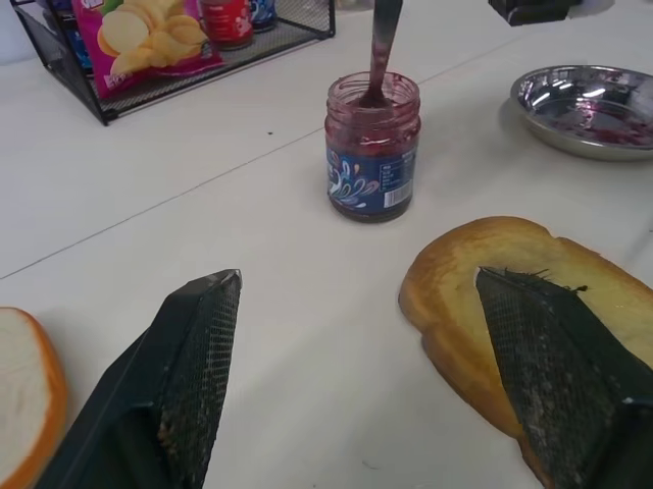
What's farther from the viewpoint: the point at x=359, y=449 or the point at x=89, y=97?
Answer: The point at x=89, y=97.
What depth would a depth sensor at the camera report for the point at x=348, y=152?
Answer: 22.9 cm.
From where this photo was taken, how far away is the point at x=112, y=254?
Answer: 25.8 cm.
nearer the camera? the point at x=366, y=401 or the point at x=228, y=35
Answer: The point at x=366, y=401.
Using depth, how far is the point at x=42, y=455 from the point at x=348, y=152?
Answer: 20.0 cm.
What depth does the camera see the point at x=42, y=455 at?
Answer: 16.2 cm.
